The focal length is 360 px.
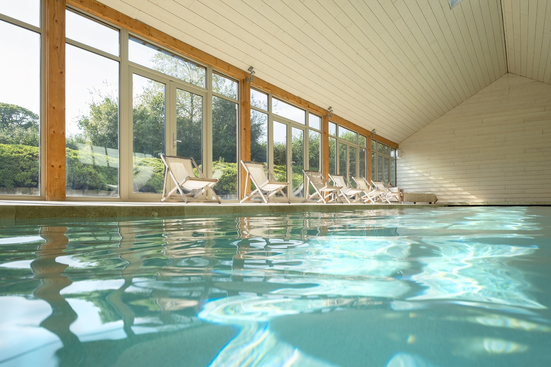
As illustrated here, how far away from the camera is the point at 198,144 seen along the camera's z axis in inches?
246

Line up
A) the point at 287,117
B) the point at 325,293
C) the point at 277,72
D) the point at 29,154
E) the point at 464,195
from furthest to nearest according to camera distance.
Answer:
the point at 464,195, the point at 287,117, the point at 277,72, the point at 29,154, the point at 325,293

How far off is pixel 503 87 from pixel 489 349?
48.2ft

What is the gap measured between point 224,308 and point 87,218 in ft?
8.38

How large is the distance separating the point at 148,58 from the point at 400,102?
296 inches

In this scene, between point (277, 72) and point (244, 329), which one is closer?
point (244, 329)

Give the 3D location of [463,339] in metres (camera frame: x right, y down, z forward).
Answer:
(0.22, 0.18, 0.42)

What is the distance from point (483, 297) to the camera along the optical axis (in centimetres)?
62

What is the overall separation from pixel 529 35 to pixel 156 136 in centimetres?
895

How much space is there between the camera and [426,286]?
695 mm

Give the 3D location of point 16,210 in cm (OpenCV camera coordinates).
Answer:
(-174, 18, 240)

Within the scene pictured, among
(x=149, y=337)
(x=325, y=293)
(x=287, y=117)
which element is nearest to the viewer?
(x=149, y=337)

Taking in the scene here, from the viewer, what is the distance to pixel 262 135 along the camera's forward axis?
25.5 feet

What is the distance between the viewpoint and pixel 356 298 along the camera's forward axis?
60 centimetres

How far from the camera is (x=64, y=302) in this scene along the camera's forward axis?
569 millimetres

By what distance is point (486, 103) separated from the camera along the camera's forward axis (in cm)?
1266

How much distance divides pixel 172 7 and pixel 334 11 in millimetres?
2559

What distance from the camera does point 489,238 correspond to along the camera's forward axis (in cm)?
159

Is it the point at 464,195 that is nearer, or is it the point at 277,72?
the point at 277,72

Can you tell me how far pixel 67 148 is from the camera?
4523mm

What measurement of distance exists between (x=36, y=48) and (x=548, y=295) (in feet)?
17.2

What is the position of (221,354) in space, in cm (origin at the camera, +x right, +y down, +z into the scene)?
(-6, 19, 39)

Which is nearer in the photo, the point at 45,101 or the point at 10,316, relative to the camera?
the point at 10,316
